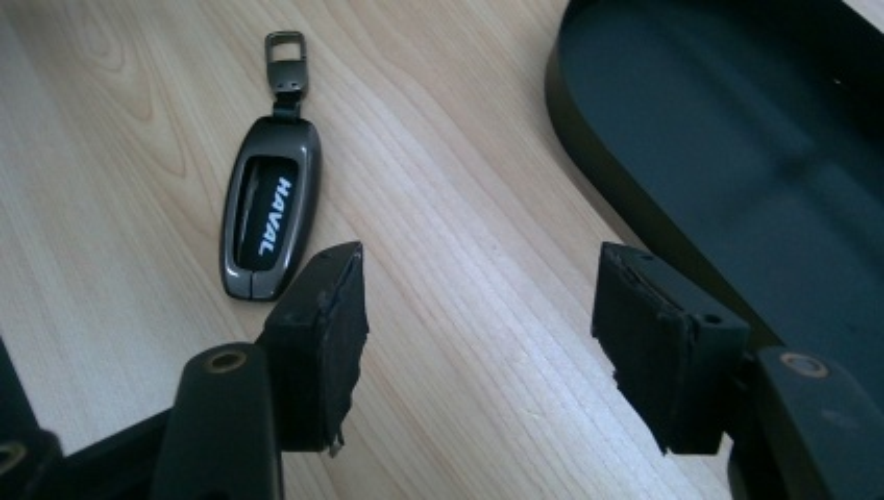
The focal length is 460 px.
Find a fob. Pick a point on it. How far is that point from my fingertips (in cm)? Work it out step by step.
Where the fingertips would meet: pixel (477, 276), depth ≈ 11.2 cm
Fob: pixel (274, 178), depth ≈ 21.2 cm
Ahead = object depth - fingertip depth = 21.2 - 11.2 = 10.0 cm
Right of the fingertips ≈ -8.7 cm
Down from the fingertips ≈ -4.0 cm
Straight-line distance = √(ahead² + right² + down²) = √(10.0² + (-8.7)² + (-4.0)²) = 13.8 cm
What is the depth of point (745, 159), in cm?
23.5
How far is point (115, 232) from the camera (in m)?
0.215
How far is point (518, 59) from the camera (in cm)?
25.0
